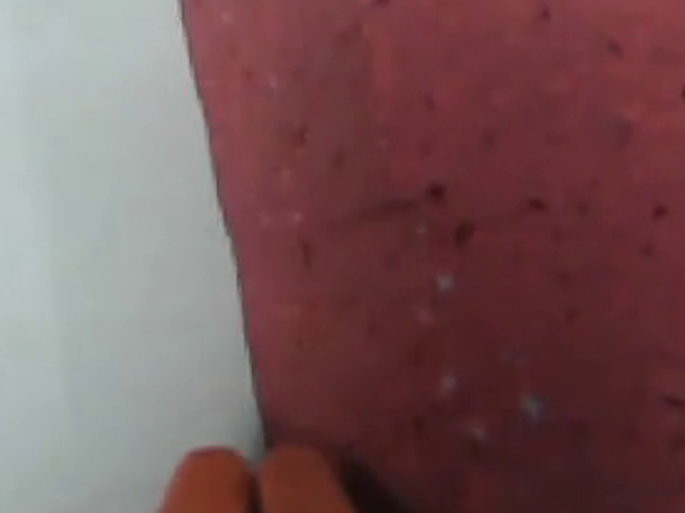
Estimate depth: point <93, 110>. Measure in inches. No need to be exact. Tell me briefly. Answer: The z-distance from the camera to point <93, 110> is 6 inches.
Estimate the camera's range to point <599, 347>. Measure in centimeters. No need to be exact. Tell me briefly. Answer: The z-distance from the camera to point <599, 347> is 11 centimeters.
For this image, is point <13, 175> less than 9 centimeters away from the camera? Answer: no
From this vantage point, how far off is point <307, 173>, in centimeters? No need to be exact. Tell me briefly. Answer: In camera coordinates, point <307, 173> has a depth of 12 centimeters.
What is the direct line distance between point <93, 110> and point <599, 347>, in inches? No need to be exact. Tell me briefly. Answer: The distance from point <93, 110> to point <599, 347> is 3 inches.
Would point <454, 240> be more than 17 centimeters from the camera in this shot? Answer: no
